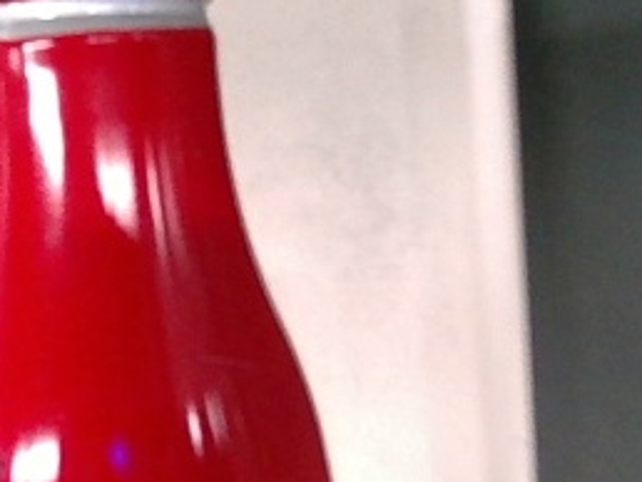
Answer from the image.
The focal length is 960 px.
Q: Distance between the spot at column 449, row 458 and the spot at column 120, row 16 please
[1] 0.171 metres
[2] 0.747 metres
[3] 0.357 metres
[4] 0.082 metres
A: 1
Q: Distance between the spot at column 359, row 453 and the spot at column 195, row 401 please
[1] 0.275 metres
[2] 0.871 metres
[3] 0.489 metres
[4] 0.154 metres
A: 4
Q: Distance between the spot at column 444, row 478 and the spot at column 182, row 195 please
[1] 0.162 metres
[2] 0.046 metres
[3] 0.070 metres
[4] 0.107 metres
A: 1
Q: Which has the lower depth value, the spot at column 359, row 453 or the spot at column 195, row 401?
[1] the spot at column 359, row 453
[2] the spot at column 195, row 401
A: 2
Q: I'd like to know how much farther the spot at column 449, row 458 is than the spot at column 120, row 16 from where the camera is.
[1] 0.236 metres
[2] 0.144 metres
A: 2
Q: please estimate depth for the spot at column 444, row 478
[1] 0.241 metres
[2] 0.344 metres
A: 1
